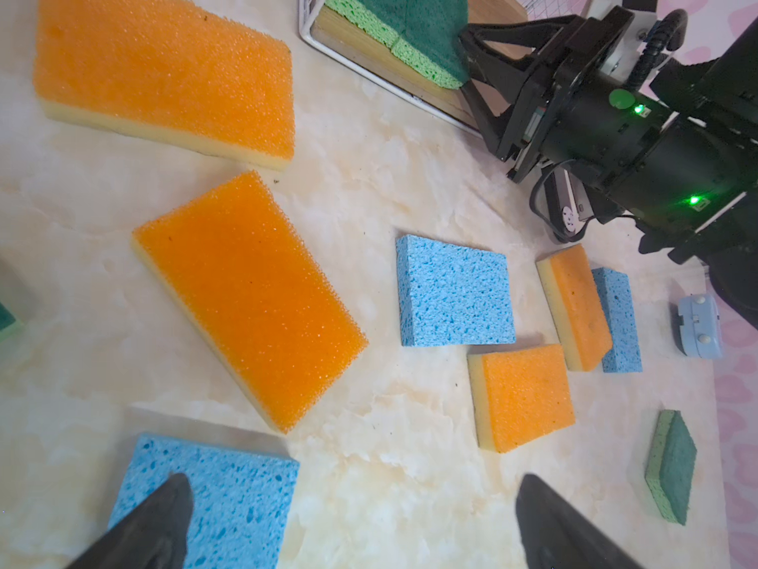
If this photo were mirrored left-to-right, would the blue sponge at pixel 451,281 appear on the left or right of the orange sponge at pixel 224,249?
Left

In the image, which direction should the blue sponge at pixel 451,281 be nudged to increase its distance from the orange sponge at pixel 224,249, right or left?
Right

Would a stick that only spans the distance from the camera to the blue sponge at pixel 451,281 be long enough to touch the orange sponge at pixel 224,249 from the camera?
Yes

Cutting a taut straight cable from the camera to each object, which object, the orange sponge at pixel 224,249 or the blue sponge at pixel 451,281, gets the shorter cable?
The orange sponge

